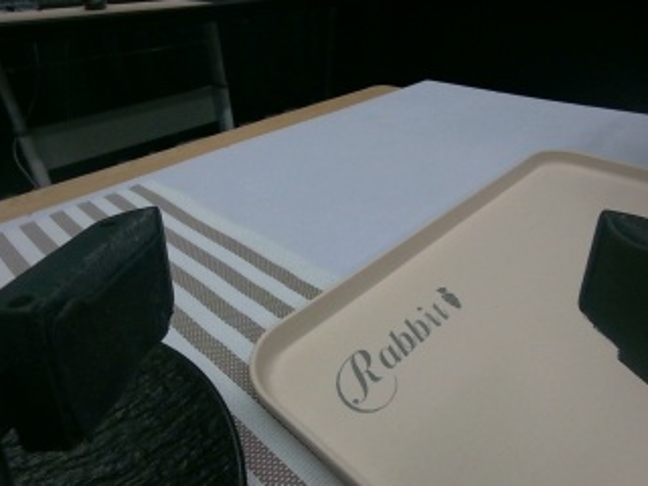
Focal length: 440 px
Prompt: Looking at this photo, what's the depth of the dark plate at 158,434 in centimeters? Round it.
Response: approx. 18 cm

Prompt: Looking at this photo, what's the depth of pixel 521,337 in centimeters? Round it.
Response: approx. 23 cm

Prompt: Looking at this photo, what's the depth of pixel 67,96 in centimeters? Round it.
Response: approx. 151 cm

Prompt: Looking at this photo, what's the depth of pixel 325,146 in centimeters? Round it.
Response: approx. 49 cm

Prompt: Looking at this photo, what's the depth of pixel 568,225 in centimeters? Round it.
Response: approx. 33 cm

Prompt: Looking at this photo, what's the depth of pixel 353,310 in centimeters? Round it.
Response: approx. 25 cm

